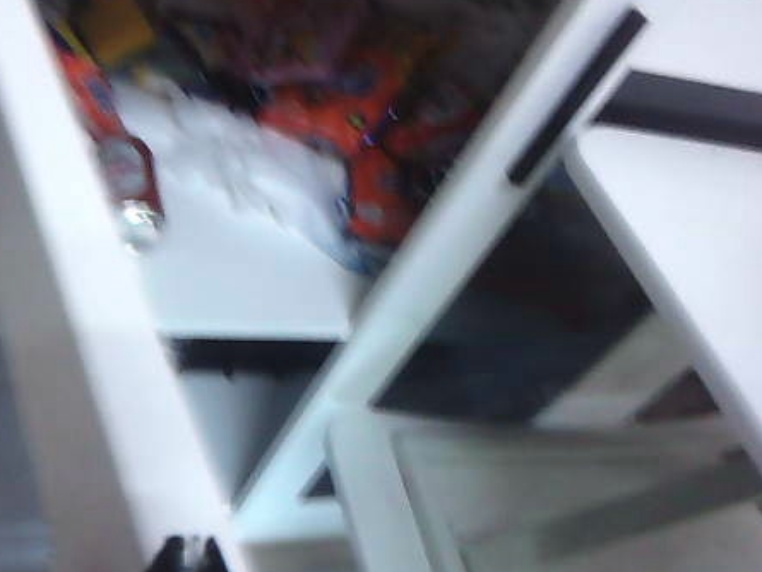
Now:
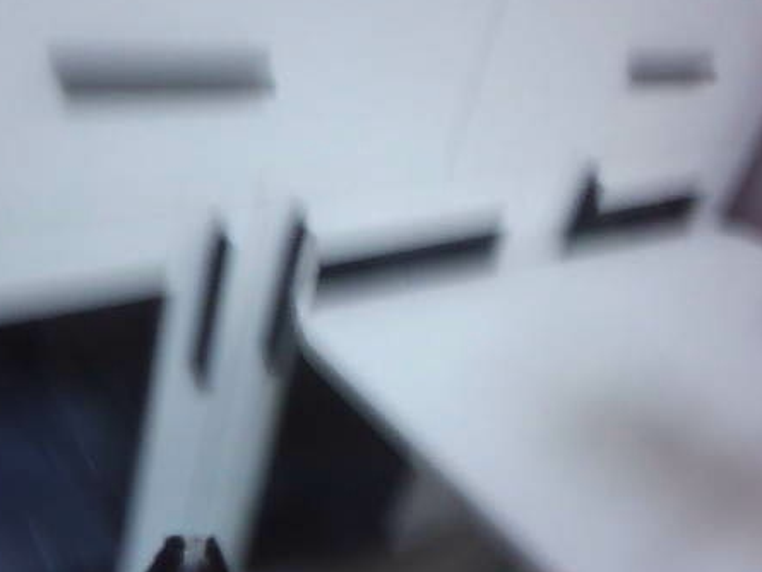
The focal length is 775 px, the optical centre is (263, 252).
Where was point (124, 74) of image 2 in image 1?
out of view
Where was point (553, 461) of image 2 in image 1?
out of view
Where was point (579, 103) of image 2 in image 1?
out of view
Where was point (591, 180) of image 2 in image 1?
out of view
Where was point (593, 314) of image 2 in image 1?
out of view
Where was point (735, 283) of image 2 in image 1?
out of view
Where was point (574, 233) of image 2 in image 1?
out of view
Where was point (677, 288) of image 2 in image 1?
out of view
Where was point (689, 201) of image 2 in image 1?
out of view
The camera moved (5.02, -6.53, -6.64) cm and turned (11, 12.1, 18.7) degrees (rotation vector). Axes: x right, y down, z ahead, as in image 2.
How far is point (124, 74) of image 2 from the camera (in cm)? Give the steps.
Same point in image 1: out of view, so can't triangulate
Depth ≈ 47.9 cm
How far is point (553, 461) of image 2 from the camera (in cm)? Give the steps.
Same point in image 1: out of view, so can't triangulate
Depth ≈ 52.6 cm
